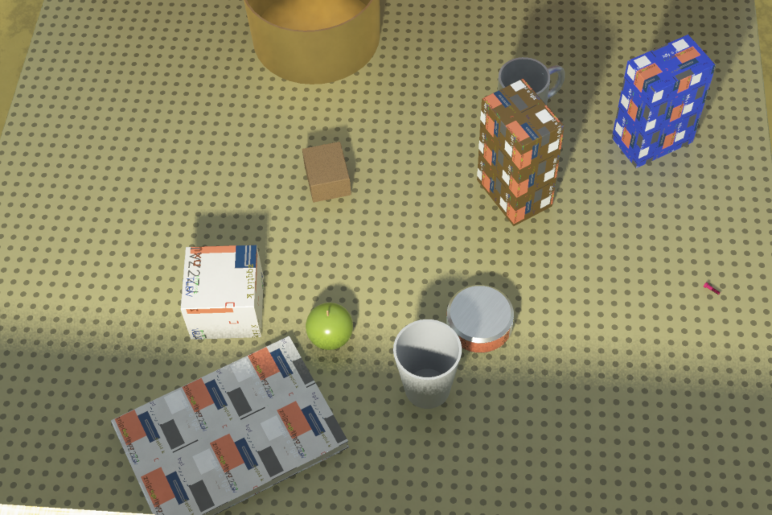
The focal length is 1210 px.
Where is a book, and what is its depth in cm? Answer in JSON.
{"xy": [230, 434], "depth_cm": 147.5}
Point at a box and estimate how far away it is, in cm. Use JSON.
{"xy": [223, 292], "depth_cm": 151.2}
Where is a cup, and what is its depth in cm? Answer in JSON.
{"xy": [427, 359], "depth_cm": 151.4}
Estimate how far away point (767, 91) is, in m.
2.717
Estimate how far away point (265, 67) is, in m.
1.813
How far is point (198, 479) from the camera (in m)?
1.445
